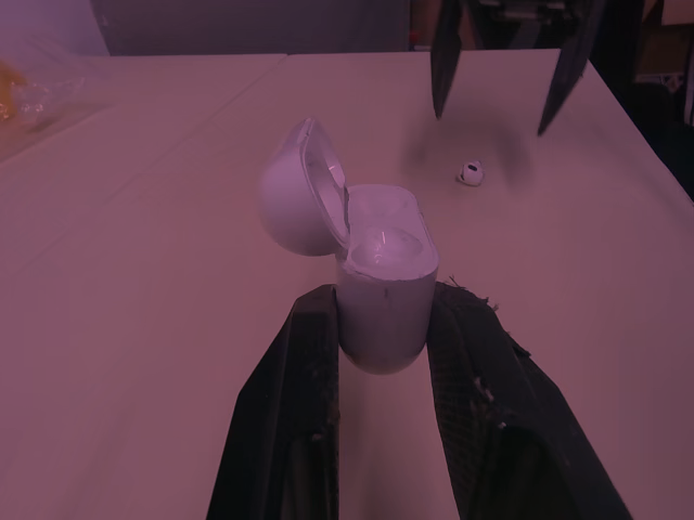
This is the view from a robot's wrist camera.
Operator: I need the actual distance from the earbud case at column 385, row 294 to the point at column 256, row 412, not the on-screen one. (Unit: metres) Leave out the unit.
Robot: 0.030
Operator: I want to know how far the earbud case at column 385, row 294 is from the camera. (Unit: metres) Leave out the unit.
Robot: 0.078
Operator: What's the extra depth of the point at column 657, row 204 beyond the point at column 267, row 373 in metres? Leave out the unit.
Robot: 0.205
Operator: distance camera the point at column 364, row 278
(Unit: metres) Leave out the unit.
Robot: 0.078
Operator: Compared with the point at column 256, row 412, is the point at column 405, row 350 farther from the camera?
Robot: yes
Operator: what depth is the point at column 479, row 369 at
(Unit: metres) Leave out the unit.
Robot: 0.065
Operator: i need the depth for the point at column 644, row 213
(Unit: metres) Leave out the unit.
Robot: 0.266
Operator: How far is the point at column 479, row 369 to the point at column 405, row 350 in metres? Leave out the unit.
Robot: 0.025
